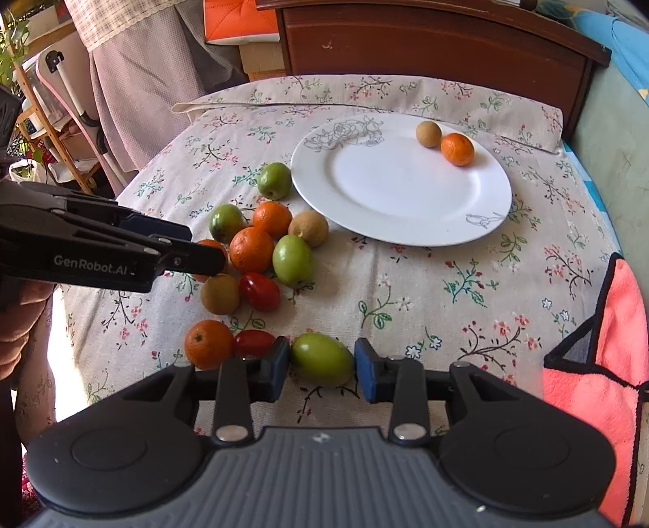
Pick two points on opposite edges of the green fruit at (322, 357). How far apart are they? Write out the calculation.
Real span ≈ 2.6 cm
Edge pixels: (312, 383), (331, 337)
Span in the image = √((331 - 312)² + (383 - 337)²) = 50 px
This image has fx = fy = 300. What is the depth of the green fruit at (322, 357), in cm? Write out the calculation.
Distance from the camera = focal length × real span / span in the image = 300 × 2.6 / 50 = 15.6 cm
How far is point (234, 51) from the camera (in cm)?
46.9
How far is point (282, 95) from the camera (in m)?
0.372
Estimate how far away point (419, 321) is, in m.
0.179
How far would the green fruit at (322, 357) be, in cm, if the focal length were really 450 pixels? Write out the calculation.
Distance from the camera = focal length × real span / span in the image = 450 × 2.6 / 50 = 23.4 cm
